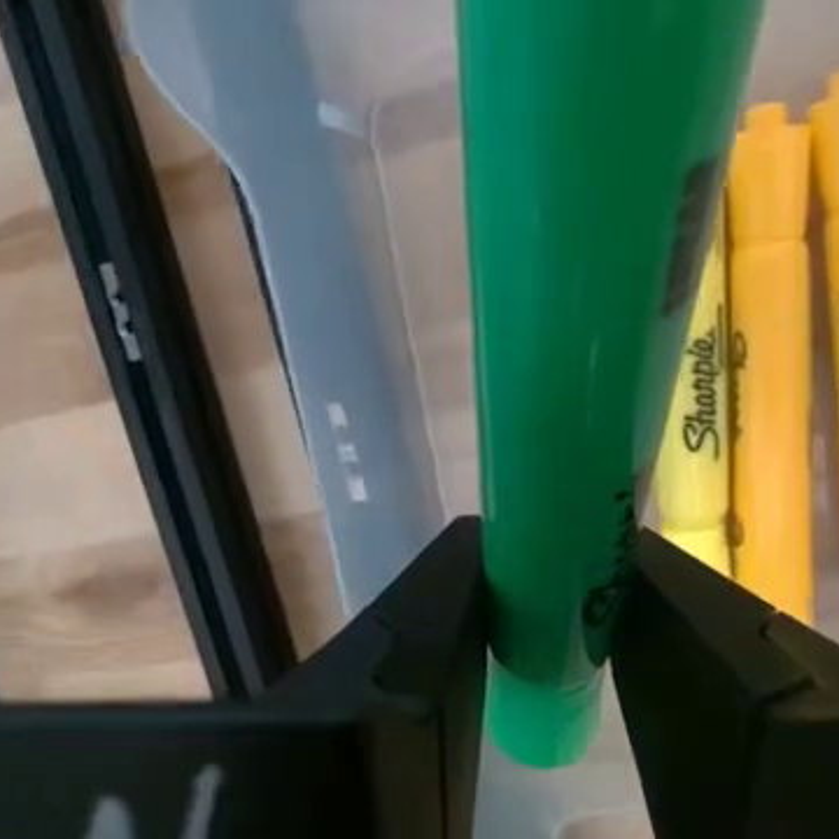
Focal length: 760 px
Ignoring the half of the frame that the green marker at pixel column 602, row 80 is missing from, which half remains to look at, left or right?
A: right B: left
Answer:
A: right
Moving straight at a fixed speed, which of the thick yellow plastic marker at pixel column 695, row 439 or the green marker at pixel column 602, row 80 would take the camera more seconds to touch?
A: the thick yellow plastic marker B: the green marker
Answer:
A: the thick yellow plastic marker
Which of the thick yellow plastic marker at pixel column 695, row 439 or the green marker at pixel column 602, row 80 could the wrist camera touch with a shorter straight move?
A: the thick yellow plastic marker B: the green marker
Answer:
B: the green marker
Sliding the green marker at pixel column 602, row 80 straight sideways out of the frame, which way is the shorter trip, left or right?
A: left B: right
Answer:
B: right
